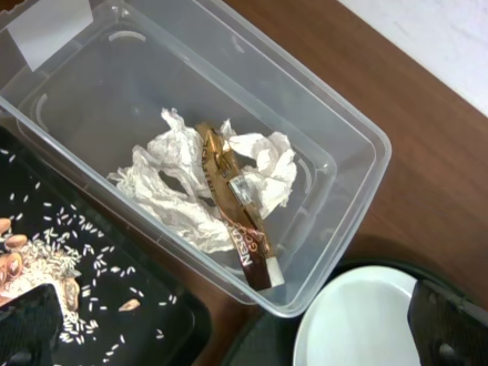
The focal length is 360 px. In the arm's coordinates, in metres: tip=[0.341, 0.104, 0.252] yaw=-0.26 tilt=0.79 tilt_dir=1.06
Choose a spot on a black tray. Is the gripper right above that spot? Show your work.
Black tray: pixel (160, 333)
Going straight down, the gripper lands at: (168, 291)
Error right in the image ≈ -0.005 m
Error up in the image ≈ -0.036 m
Image right, in the arm's axes = (cos(yaw), sin(yaw)) = (cos(-0.26), sin(-0.26)) = (0.966, -0.257)
Image up, in the arm's axes = (-sin(yaw), cos(yaw)) = (0.257, 0.966)
Move = error right × image right + error up × image up = -0.005 × (0.966, -0.257) + (-0.036) × (0.257, 0.966) = (-0.014, -0.033) m
Goal = tip + move = (0.341, 0.104) + (-0.014, -0.033) = (0.327, 0.071) m
Length of the move = √((-0.014)² + (-0.033)²) = 0.036 m
Lined up (within 0.02 m)? 0.036 ≥ 0.02, so no
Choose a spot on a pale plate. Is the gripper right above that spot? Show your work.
Pale plate: pixel (354, 338)
Going straight down, the gripper lands at: (168, 291)
Error right in the image ≈ 0.190 m
Error up in the image ≈ -0.046 m
Image right, in the arm's axes = (cos(yaw), sin(yaw)) = (cos(-0.26), sin(-0.26)) = (0.966, -0.257)
Image up, in the arm's axes = (-sin(yaw), cos(yaw)) = (0.257, 0.966)
Move = error right × image right + error up × image up = 0.190 × (0.966, -0.257) + (-0.046) × (0.257, 0.966) = (0.172, -0.093) m
Goal = tip + move = (0.341, 0.104) + (0.172, -0.093) = (0.513, 0.011) m
Length of the move = √(0.172² + (-0.093)²) = 0.196 m
Lined up (within 0.02 m)? 0.196 ≥ 0.02, so no
